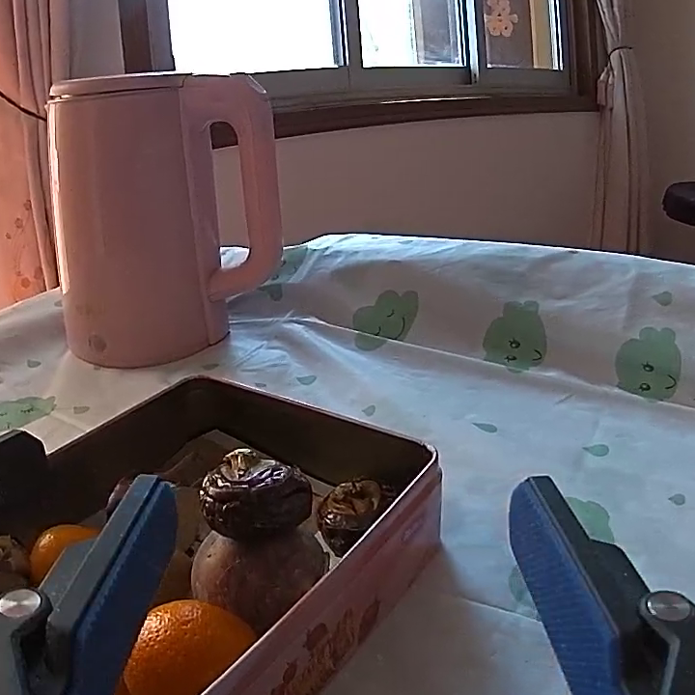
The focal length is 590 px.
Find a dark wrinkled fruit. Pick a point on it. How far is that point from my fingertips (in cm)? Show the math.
Where the fingertips would meet: pixel (344, 492), depth ≈ 12.9 cm
Dark wrinkled fruit: pixel (249, 498), depth ≈ 18.4 cm
Ahead = object depth − fingertip depth = 18.4 − 12.9 = 5.5 cm
Right of the fingertips ≈ -3.0 cm
Down from the fingertips ≈ 1.8 cm
Straight-line distance = √(ahead² + right² + down²) = √(5.5² + (-3.0)² + 1.8²) = 6.5 cm
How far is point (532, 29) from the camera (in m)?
1.962
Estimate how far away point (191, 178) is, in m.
0.408
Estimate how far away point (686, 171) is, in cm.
211.5
